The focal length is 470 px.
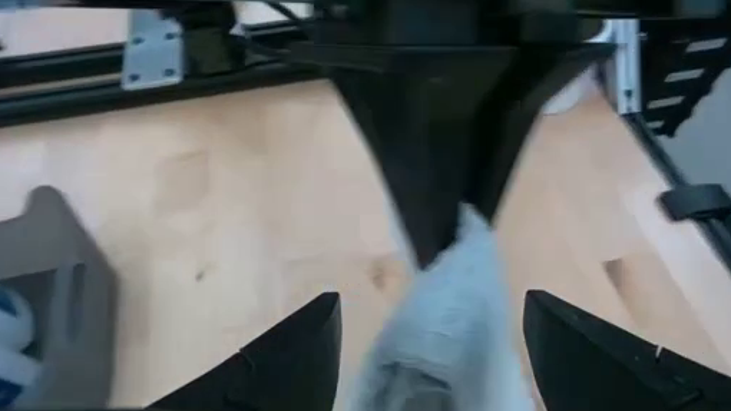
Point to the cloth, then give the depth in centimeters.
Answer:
[439, 371], 11.7 centimeters

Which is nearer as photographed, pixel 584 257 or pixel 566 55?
pixel 566 55

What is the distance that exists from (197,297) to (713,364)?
0.36 meters

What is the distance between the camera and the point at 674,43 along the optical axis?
1.674 feet

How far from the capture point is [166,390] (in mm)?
297

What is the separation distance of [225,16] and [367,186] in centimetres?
19.6

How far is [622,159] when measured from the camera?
39.6 centimetres

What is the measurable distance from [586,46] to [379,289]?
245 mm

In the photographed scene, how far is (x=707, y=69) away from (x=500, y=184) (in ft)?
1.93

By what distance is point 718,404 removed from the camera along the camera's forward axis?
5.4cm

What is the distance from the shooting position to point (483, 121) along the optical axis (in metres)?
0.13

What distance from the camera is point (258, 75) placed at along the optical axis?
44.9cm

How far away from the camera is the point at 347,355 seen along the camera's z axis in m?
0.31

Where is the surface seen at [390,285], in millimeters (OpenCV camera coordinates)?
(18, 58, 334)

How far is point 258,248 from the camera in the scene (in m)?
0.36

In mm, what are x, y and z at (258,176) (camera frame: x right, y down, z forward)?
(-89, -24, 396)

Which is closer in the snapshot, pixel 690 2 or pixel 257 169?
pixel 690 2

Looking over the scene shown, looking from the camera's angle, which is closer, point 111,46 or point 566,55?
point 566,55
